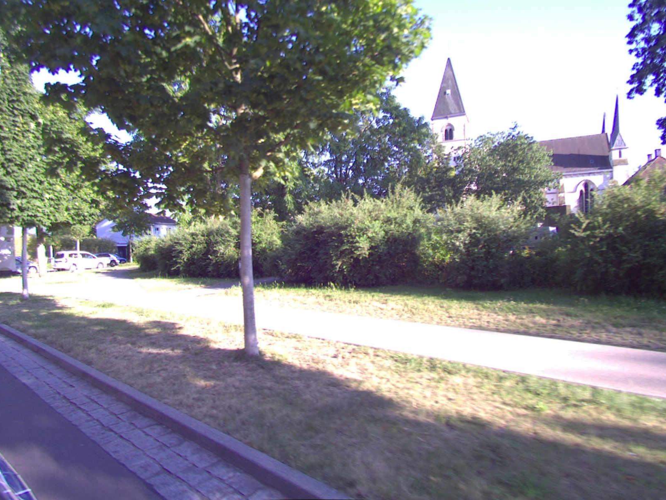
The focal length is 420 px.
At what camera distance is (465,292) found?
10.2 m

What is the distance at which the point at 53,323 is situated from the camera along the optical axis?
29.0 ft

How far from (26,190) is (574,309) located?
46.5 ft

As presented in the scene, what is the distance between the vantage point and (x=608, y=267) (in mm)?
7507

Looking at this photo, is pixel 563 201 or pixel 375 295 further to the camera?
pixel 563 201

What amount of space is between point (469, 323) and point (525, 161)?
37.5 metres

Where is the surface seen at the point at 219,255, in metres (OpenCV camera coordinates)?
(-4.49, 0.22, 16.25)

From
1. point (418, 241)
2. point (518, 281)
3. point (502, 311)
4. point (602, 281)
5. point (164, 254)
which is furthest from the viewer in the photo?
point (164, 254)

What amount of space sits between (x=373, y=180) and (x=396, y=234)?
34094mm

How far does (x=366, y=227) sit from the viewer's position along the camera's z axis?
36.7ft

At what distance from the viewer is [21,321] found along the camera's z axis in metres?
9.11

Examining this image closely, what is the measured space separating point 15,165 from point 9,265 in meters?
21.2

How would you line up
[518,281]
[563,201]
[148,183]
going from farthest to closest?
[563,201], [518,281], [148,183]

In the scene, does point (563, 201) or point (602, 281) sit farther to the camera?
point (563, 201)

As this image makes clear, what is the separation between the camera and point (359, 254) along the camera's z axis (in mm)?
10718

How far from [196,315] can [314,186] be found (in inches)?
1340

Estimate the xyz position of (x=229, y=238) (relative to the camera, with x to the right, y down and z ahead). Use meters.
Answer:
(-4.48, -0.48, 17.72)

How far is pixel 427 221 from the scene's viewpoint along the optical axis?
11.3 metres

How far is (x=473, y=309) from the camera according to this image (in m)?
8.08

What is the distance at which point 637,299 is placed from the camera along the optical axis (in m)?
7.97

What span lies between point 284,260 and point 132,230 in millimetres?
34186

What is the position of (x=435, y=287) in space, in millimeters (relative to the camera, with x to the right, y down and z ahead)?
(2666, 962, 10981)

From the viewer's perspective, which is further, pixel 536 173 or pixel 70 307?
pixel 536 173
